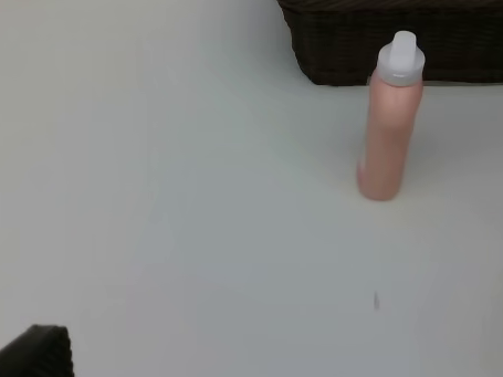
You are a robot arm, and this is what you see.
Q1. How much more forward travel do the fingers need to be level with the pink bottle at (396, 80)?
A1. That'd be 28.1 centimeters.

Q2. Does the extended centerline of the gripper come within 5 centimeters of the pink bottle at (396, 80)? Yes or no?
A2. no

